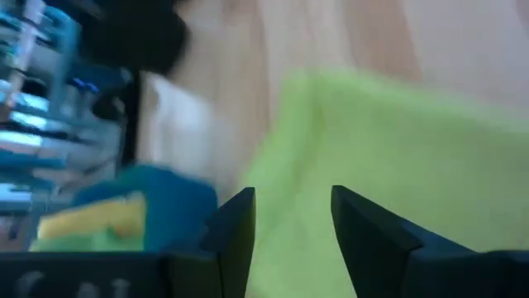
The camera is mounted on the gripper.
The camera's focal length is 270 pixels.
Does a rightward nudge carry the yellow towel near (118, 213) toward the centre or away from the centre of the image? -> toward the centre
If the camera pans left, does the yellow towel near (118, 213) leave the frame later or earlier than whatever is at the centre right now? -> later
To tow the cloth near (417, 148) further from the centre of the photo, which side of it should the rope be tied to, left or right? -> right
